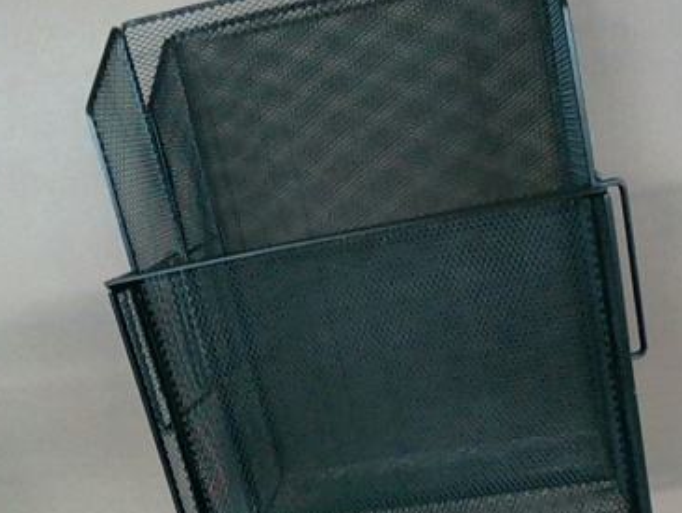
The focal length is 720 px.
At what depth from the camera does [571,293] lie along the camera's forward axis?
476 mm

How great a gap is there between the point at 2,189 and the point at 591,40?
16.47 inches

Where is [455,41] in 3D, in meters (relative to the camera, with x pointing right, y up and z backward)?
(0.074, 0.137, -0.462)

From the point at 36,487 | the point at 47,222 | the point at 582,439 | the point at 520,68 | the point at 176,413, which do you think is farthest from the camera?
the point at 36,487

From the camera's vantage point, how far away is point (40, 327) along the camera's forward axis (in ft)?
1.816

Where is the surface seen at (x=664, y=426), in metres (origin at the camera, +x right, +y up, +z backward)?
(0.228, -0.120, -0.486)

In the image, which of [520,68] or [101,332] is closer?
[520,68]

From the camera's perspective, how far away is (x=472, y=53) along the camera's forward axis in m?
0.462

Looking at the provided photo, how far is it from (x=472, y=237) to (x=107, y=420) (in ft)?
1.016

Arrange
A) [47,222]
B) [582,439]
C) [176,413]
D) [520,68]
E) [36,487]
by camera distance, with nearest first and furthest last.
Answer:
[176,413] → [520,68] → [582,439] → [47,222] → [36,487]

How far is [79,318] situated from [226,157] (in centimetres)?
16.7

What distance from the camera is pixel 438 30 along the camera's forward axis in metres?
0.462

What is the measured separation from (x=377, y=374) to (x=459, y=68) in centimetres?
21.6

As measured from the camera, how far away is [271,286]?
513 millimetres

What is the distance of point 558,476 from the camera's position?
0.475 m

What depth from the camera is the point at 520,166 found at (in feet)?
1.539

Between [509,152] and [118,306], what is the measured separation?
0.260m

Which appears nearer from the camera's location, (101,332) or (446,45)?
(446,45)

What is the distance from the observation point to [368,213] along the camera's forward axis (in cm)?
49.2

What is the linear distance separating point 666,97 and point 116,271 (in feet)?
1.295

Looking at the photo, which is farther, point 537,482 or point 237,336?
point 237,336

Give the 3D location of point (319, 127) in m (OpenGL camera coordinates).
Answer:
(-0.013, 0.085, -0.488)

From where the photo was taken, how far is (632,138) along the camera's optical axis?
1.494ft
